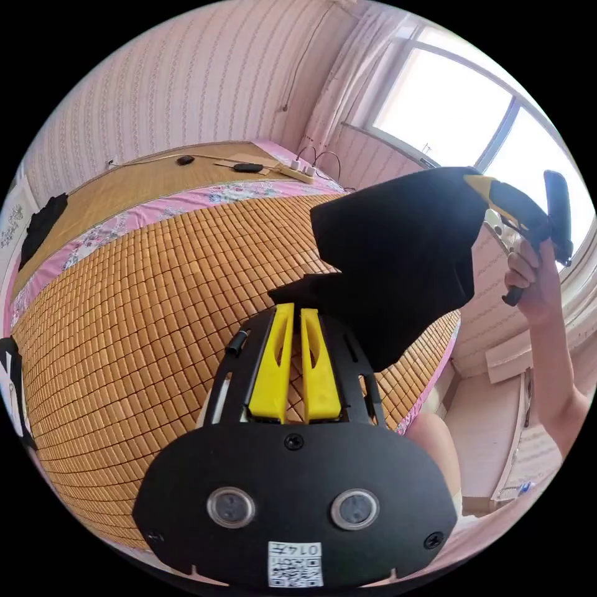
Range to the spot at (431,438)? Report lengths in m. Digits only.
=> 0.286
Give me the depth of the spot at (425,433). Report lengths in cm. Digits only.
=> 30.2
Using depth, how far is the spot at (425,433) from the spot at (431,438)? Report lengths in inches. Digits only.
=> 0.8
